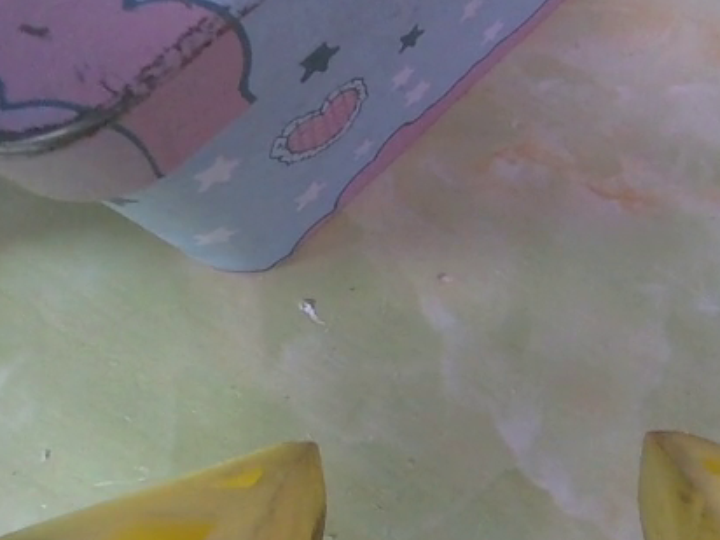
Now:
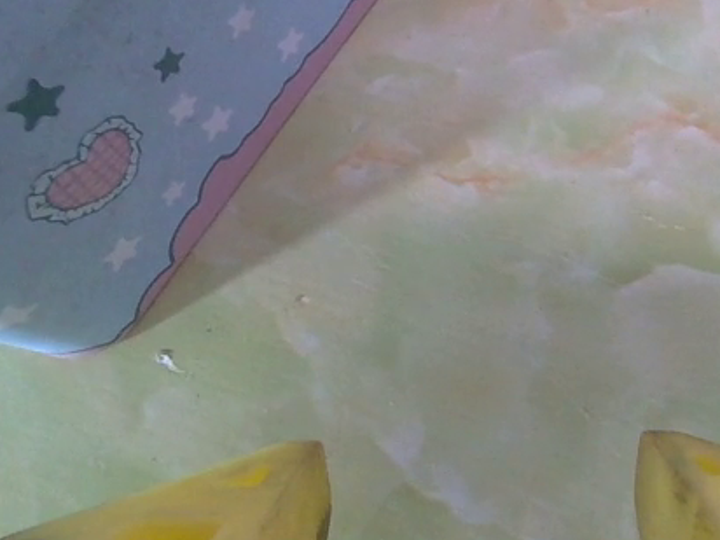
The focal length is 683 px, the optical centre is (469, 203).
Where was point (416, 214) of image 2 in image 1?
[562, 217]
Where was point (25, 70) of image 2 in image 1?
[329, 32]
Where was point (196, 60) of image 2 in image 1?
[428, 37]
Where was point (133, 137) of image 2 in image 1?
[361, 97]
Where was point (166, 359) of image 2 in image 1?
[309, 307]
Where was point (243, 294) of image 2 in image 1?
[388, 259]
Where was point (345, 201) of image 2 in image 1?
[496, 191]
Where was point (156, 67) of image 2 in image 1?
[401, 40]
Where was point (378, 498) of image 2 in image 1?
[488, 475]
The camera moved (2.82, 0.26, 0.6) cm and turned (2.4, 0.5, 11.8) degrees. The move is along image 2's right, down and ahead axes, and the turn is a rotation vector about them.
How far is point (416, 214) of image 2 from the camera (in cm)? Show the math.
Same point in image 1: (562, 217)
Lens distortion: small
Corrected for the turn = (562, 217) rotated by (-2.4, -0.5, -11.8) degrees = (560, 227)
Parallax in x = 560 - 416 = 144 px
Pixels from centre = 560 - 469 = 91 px
Depth = (focal length · move right - pixels from centre · move ahead) / parallax = (683 · 2.82 - 91 · 0.6) / 144 = (1926.06 - 54.6) / 144 = 1871.46 / 144 = 13.0 cm
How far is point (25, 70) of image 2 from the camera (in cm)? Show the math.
Same point in image 1: (329, 32)
Lens distortion: small
Corrected for the turn = (329, 32) rotated by (-2.4, -0.5, -11.8) degrees = (295, 94)
Parallax in x = 295 - 25 = 270 px
Pixels from centre = 295 - 469 = -174 px
Depth = (focal length · move right - pixels from centre · move ahead) / parallax = (683 · 2.82 - (-174) · 0.6) / 270 = (1926.06 - (-104.4)) / 270 = 2030.46 / 270 = 7.5 cm
